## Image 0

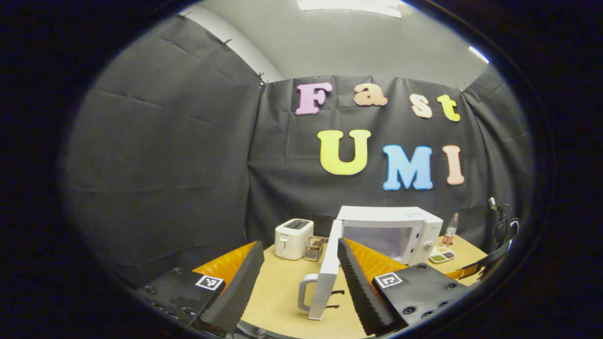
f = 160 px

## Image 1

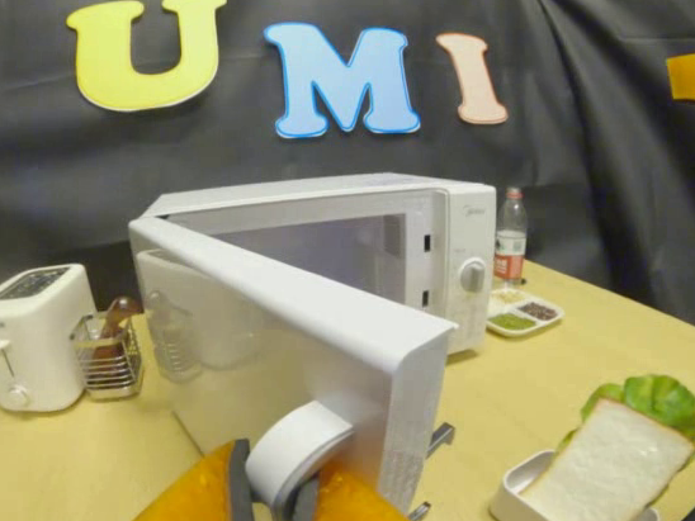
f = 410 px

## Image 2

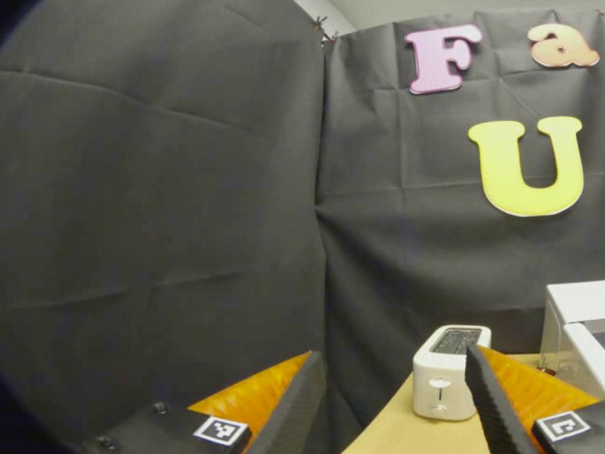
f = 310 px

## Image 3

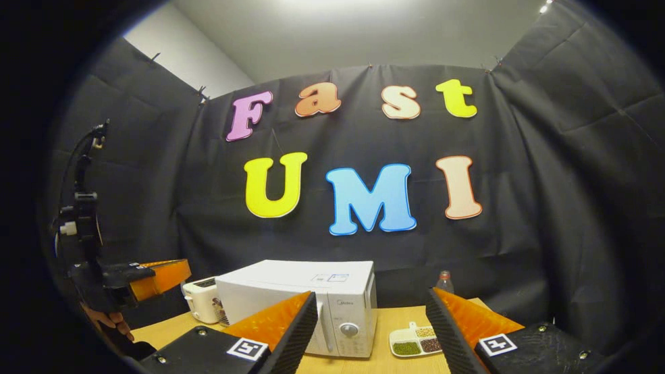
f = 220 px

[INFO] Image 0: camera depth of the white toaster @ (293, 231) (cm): 63.0
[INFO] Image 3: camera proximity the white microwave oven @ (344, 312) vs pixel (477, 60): white microwave oven @ (344, 312)
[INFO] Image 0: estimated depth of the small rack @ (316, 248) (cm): 62.8
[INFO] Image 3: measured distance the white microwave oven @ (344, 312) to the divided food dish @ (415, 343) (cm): 25.3
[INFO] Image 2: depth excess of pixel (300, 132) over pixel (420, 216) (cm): 12.7
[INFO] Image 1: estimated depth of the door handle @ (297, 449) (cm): 11.5
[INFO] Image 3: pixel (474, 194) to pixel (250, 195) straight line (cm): 99.1
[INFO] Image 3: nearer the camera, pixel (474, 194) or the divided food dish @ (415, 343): divided food dish @ (415, 343)
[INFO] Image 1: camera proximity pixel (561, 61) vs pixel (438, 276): pixel (438, 276)
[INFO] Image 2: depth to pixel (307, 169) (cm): 95.4
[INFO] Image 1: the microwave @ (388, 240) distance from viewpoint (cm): 53.9
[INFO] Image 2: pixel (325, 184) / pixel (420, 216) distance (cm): 35.0
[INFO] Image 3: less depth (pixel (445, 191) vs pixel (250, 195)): pixel (445, 191)
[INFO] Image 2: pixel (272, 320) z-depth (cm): 76.0
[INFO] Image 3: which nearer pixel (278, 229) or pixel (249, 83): pixel (278, 229)
